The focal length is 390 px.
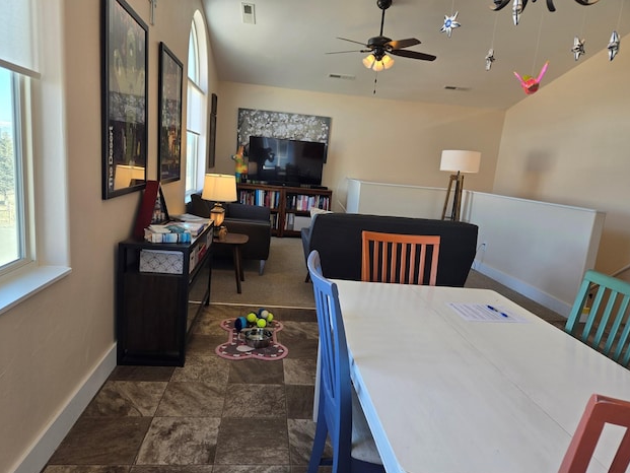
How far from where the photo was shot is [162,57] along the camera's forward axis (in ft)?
8.79

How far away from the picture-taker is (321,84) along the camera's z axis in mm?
6174

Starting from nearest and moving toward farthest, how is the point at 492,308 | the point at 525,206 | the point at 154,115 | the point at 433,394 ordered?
the point at 433,394
the point at 492,308
the point at 154,115
the point at 525,206

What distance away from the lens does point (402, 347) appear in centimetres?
122

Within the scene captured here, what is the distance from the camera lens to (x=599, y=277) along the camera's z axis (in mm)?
1609

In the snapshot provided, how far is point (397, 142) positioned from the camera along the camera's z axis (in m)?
6.79

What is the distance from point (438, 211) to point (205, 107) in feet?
11.9

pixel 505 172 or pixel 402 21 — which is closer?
pixel 402 21

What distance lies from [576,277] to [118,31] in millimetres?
4172

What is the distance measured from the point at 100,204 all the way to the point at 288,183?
4.63 meters

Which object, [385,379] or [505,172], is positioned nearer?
[385,379]

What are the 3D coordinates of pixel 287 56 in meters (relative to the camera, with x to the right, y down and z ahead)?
(-0.38, -2.48, 5.34)

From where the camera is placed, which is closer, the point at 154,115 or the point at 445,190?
the point at 154,115

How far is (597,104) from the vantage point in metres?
4.98

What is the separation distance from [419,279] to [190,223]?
1.66 meters

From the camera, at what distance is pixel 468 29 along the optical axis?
15.0 ft

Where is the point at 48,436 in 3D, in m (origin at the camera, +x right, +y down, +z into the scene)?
(-1.04, 0.78, 1.52)

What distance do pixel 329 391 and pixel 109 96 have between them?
164 cm

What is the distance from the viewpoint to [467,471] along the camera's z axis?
2.43 feet

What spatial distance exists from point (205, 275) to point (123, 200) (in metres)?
1.00

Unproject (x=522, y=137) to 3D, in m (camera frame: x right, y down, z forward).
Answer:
(3.42, -1.63, 6.40)

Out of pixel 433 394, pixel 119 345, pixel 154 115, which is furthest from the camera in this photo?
pixel 154 115

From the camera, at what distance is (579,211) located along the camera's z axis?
3.73 metres
